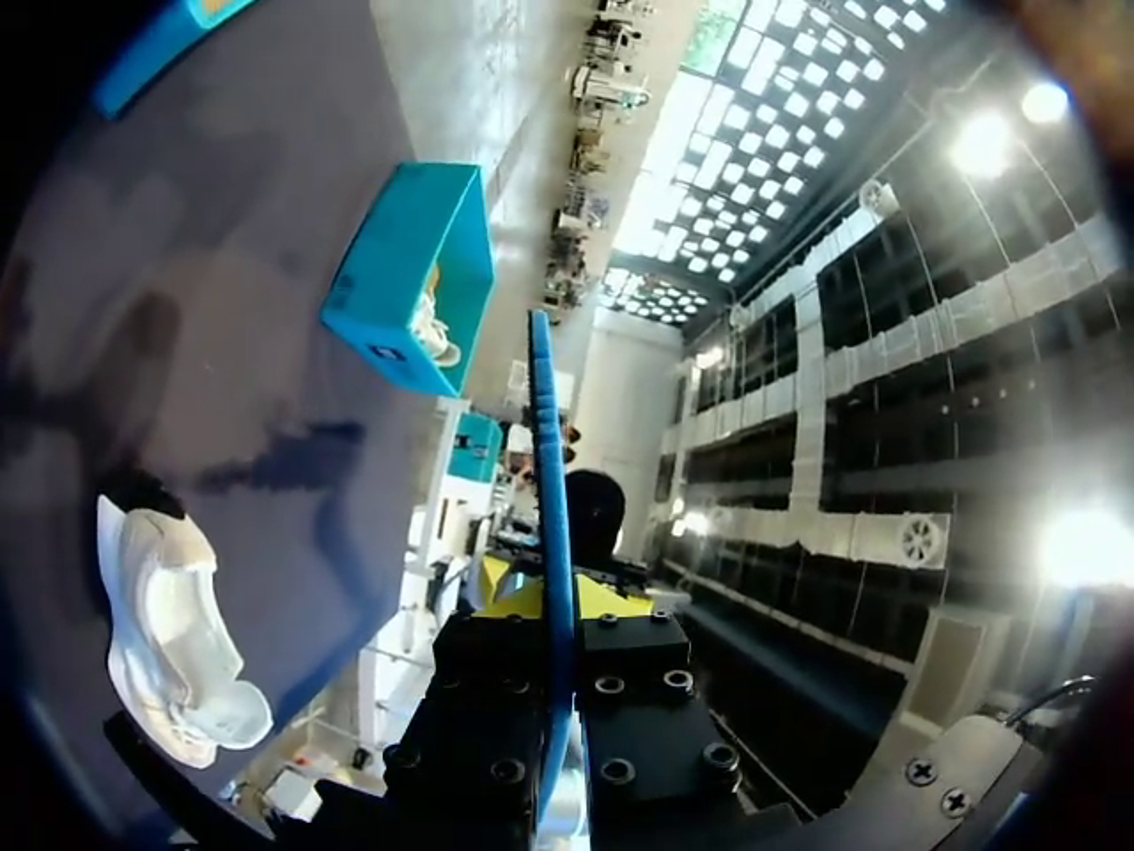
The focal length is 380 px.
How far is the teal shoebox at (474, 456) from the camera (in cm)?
168.6
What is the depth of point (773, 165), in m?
4.574
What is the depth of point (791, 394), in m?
5.705
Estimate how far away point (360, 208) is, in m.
0.398
